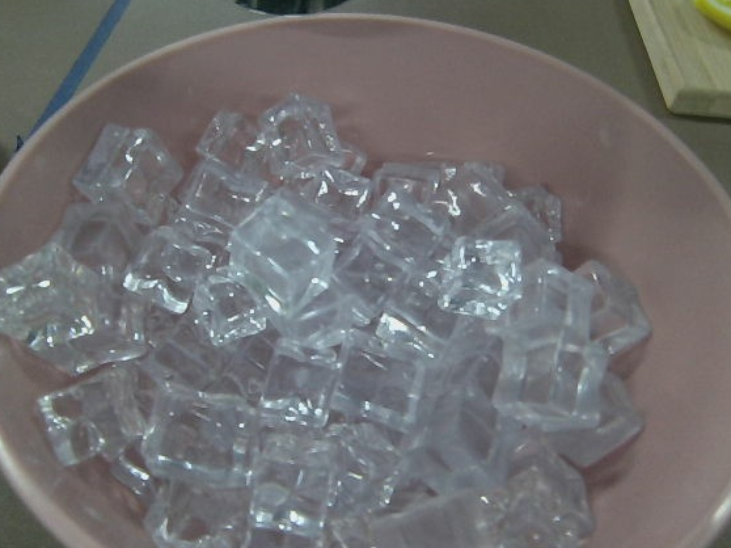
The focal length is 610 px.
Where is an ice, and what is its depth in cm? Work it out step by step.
Position in the image: (131, 169)
Endpoints: (116, 201), (149, 130)
Apparent size = √((149 − 116)² + (201 − 130)²) = 78 px
Physical size ≈ 2.6 cm
Depth = focal length × physical size / apparent size = 610 × 2.6 / 78 = 20.3 cm
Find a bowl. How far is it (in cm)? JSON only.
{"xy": [415, 88], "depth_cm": 23.2}
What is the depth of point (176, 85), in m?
0.20
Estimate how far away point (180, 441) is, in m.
0.16
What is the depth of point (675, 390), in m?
0.17
